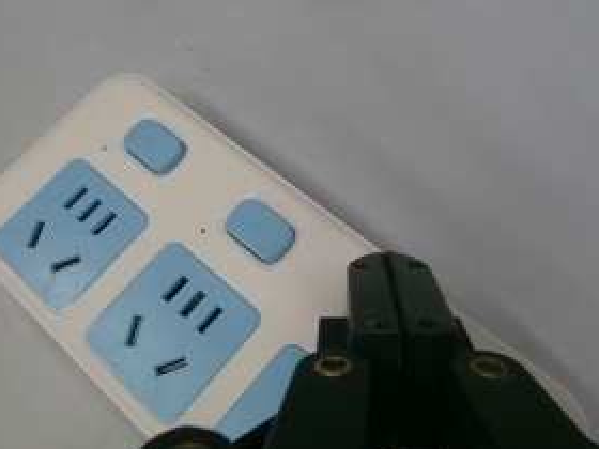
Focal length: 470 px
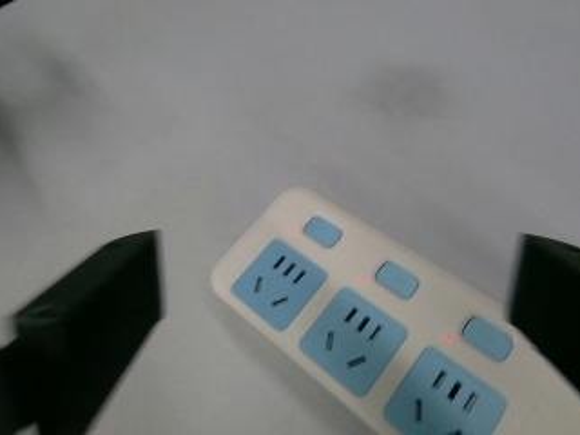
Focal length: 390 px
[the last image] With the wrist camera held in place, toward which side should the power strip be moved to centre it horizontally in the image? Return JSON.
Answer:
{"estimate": "left"}
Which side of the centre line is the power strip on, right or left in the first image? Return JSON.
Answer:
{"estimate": "left"}
